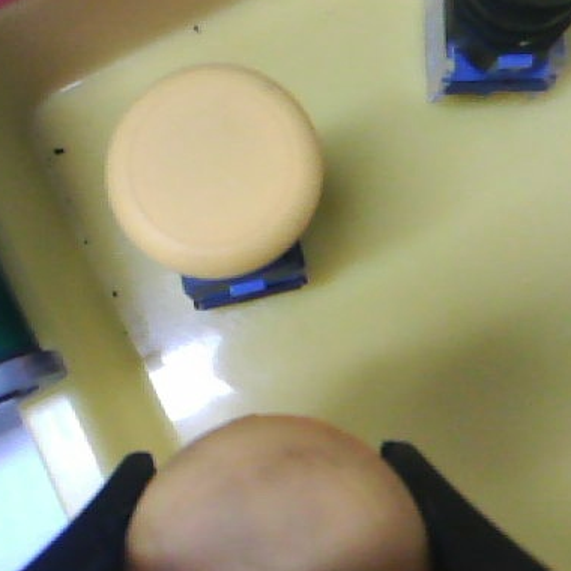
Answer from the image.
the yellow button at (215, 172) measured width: 4cm.
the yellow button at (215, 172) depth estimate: 13cm.
